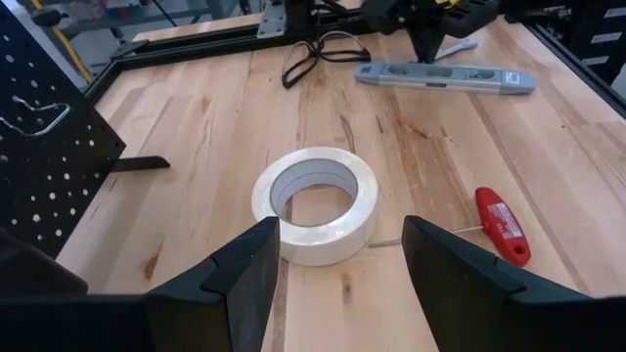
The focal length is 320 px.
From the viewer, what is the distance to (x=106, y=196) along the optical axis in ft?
1.24

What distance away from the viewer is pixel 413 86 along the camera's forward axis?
435 mm

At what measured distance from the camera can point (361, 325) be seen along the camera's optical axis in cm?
23.9

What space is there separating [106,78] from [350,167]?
1.740 feet

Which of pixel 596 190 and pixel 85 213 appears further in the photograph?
pixel 85 213

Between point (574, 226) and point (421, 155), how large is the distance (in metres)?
0.15

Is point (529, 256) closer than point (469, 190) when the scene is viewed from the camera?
Yes

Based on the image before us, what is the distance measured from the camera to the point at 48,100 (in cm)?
30.8

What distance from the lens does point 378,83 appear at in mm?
454

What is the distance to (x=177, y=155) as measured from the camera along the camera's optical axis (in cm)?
41.0

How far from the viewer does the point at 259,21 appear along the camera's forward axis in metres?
0.65

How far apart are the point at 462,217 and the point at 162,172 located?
1.124 feet

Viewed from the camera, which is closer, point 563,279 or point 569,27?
point 563,279

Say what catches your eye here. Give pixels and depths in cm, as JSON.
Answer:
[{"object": "roll", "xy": [315, 203], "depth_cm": 32.4}]

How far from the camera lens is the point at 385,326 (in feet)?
0.78

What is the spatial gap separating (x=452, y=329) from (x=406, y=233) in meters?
0.04

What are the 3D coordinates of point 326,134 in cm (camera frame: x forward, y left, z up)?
(39.6, -1.3, 5.6)

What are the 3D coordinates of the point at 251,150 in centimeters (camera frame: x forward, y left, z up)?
(39.6, 7.9, 3.6)
